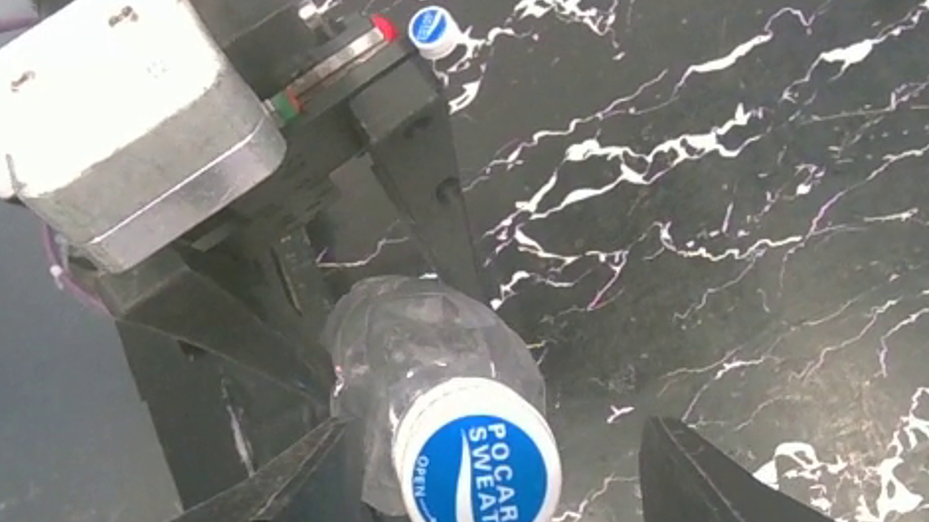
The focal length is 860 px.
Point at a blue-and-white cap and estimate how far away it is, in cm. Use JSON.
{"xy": [477, 459], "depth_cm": 15.5}
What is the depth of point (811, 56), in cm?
49.6
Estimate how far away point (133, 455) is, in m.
0.571
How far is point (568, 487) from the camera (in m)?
0.489
